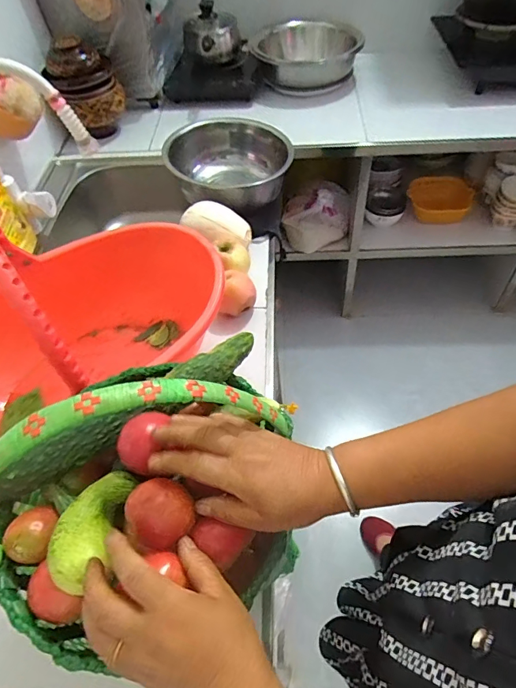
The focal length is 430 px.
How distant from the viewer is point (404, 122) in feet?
4.490

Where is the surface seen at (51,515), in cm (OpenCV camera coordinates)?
(-19.4, 16.3, 40.8)

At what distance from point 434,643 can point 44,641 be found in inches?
12.37

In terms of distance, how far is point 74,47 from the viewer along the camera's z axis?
1.186 m

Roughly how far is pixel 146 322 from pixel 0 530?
469mm

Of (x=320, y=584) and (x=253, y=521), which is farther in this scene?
(x=320, y=584)

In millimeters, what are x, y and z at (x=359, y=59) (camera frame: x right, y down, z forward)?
(376, -1028, 1586)

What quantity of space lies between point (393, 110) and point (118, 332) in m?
1.107

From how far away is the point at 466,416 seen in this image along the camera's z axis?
31.9cm

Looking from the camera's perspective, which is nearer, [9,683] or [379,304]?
[9,683]

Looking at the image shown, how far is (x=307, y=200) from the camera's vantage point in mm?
1431

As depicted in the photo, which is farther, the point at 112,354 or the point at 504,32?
the point at 504,32

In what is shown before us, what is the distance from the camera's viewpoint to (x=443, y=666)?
22.5cm

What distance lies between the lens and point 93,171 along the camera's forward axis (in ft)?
3.993

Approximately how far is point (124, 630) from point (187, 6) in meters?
1.644

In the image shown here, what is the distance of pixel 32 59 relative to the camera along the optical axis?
4.177 feet

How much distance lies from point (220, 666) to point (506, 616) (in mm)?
184

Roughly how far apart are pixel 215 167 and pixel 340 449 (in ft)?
3.119

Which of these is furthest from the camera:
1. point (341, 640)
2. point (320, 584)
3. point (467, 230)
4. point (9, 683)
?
point (467, 230)

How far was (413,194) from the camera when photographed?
5.158 ft

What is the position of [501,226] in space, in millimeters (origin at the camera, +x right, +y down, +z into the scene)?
(864, -410, 1477)

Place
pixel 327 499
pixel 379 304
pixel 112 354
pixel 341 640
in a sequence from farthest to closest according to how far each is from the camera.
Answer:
pixel 379 304
pixel 112 354
pixel 341 640
pixel 327 499

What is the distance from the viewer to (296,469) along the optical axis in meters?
0.335
